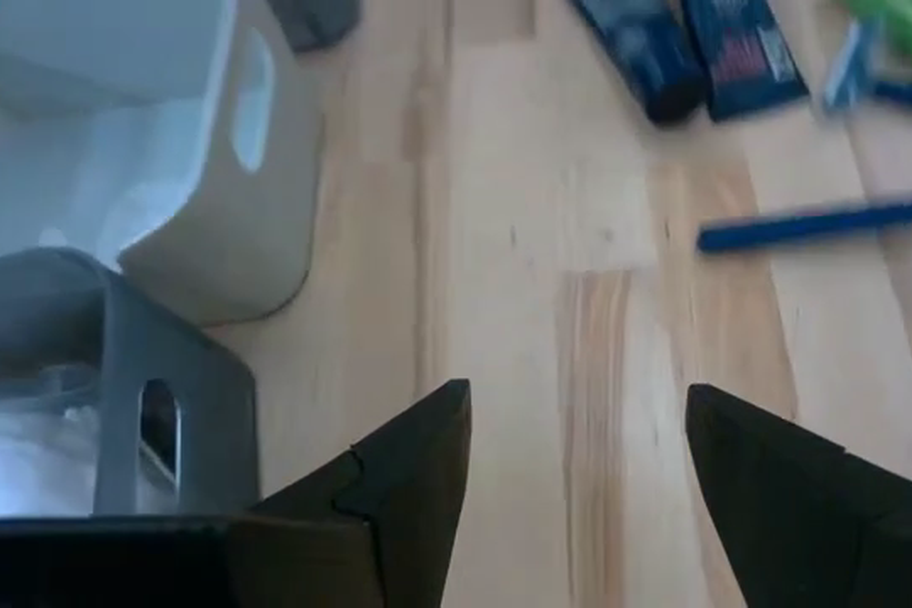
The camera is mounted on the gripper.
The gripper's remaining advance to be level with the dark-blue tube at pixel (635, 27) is 16.8 cm.
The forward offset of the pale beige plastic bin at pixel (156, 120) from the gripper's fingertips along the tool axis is 19.5 cm.
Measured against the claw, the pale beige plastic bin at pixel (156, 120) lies left.
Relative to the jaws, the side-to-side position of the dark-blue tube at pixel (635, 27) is 3.5 cm right.
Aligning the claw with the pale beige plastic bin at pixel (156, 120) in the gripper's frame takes 20.2 cm left and 5.2 cm up.
